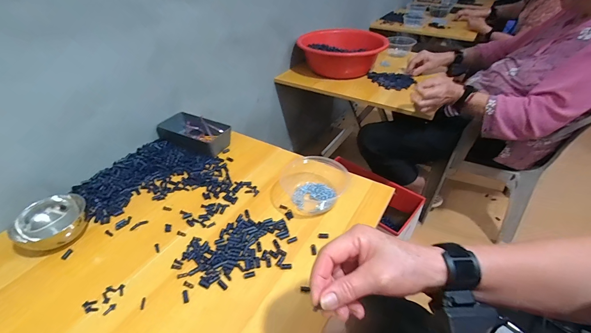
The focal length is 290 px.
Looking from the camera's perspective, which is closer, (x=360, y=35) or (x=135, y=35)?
(x=135, y=35)

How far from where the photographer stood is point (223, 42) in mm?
912

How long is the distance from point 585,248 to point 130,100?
2.735ft

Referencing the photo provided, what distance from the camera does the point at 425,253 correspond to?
0.295 meters

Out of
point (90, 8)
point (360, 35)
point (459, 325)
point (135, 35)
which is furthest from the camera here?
point (360, 35)

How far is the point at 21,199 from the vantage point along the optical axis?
1.883 ft

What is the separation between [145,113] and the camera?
2.367 ft

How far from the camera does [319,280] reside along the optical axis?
0.926 ft

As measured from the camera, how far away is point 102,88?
63.4 cm

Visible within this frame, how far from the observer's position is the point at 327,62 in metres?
1.084

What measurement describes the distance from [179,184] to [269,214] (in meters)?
0.222

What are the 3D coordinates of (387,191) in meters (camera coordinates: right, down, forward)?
(0.199, 0.054, 0.620)

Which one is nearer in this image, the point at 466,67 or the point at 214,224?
the point at 214,224

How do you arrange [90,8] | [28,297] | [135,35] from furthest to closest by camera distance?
[135,35] → [90,8] → [28,297]

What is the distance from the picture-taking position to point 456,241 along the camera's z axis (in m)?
1.149

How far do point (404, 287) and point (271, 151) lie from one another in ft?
1.636

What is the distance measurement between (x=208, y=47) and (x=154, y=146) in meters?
0.358

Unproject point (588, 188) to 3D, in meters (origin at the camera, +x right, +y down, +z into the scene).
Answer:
(1.411, 0.104, 1.384)

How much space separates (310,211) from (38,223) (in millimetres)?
484

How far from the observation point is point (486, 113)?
0.785m

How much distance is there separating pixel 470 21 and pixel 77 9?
193.7cm

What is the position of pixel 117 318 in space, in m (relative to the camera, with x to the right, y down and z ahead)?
(-0.255, 0.218, 0.413)

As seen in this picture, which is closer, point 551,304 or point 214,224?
point 551,304
